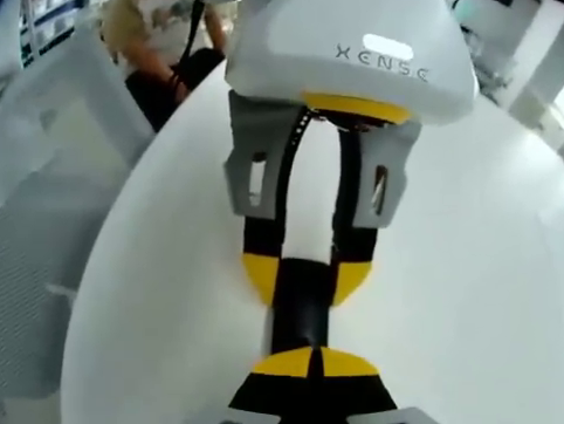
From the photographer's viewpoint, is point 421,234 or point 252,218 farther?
point 421,234

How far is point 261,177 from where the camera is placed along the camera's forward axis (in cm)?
22.9

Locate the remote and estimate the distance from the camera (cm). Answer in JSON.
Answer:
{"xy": [301, 322], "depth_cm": 15.1}

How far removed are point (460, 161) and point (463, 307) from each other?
0.219 metres

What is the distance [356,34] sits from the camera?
37 millimetres

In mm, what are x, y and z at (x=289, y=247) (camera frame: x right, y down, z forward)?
(6, 28, 195)

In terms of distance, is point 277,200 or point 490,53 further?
point 490,53

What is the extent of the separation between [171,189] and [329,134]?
18.0 centimetres

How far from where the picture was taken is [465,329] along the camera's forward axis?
0.533 feet

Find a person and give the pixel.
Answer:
[153,26]

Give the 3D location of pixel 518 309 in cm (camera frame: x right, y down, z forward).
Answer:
(27.3, 11.2, 17.2)

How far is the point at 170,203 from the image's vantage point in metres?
0.206

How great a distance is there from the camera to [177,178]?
22.1cm

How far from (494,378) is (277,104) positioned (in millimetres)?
298

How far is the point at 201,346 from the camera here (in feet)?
0.488

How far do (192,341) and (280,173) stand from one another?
129 millimetres

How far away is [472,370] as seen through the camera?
140 millimetres

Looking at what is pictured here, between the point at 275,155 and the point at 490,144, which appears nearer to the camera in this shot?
the point at 275,155

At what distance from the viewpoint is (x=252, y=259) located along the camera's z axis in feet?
0.458
